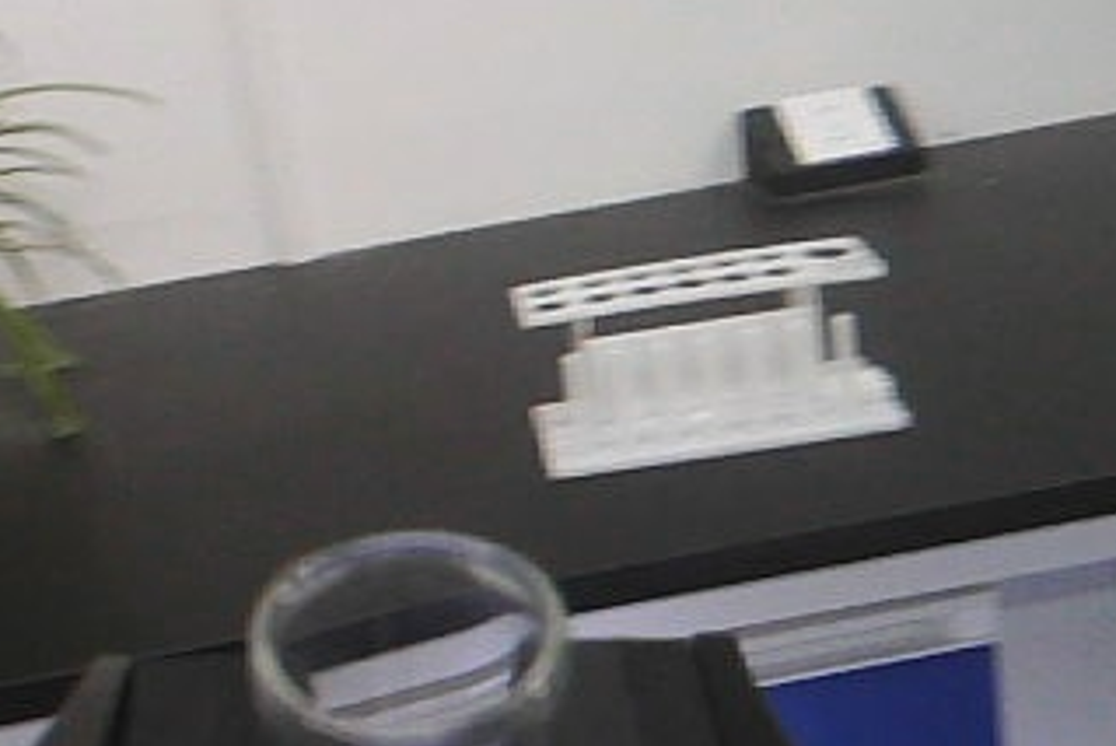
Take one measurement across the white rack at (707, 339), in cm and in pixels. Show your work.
Actual size ~ 12.3 cm
Opposite edges: (695, 259), (724, 453)
Size in pixels = sqrt((724 - 695)**2 + (453 - 259)**2) = 196 px
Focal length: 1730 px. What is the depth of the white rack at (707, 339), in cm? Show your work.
Distance from the camera = focal length * actual size / size in pixels = 1730 * 12.3 / 196 = 108.6 cm
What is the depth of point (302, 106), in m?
1.565
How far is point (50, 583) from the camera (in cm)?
101.6
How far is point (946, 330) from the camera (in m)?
1.187
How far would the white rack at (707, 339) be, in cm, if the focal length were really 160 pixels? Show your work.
Distance from the camera = focal length * actual size / size in pixels = 160 * 12.3 / 196 = 10.0 cm
